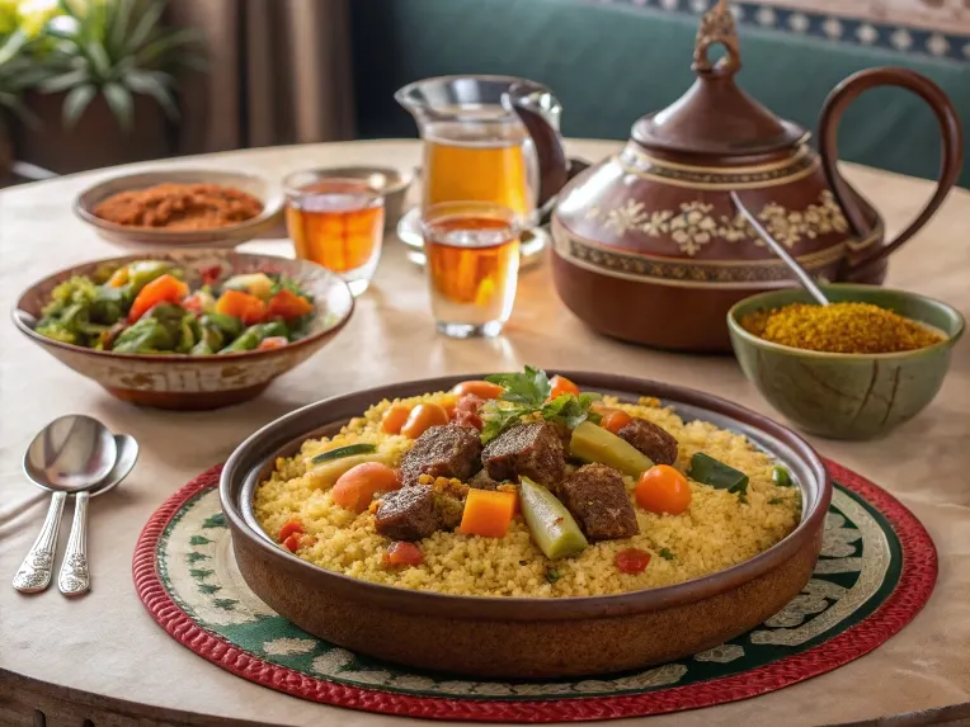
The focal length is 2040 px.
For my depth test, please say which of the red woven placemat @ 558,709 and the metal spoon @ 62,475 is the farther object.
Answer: The metal spoon
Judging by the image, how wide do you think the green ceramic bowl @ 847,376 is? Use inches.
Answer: 4.6 inches
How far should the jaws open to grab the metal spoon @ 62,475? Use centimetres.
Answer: 4.1 centimetres
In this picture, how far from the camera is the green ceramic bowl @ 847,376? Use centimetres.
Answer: 115.8 centimetres
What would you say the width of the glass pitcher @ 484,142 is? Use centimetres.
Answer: 12.0 centimetres
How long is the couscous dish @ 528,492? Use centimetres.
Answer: 26.5 centimetres
